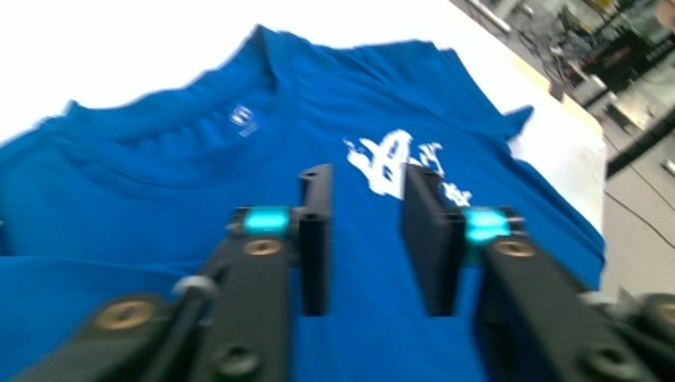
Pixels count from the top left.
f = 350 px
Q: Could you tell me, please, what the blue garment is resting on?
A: The blue garment is on a white table.
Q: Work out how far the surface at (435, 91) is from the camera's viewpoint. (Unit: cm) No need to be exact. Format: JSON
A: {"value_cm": 29}
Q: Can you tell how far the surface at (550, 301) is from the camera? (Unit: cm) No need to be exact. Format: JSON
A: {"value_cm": 6}
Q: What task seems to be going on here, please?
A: Handling or folding a T-shirt
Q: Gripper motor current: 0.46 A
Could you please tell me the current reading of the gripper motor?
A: The gripper motor current is 0.46 A.
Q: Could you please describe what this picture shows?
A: A blue T-shirt with a white print on its chest lies on a white table, seen between the two dark jaws of a gripper, with a cluttered floor area in the top right corner.
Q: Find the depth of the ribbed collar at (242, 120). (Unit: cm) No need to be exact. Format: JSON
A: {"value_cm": 19}
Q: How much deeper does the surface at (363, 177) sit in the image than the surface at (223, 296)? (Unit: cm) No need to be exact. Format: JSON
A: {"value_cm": 15}
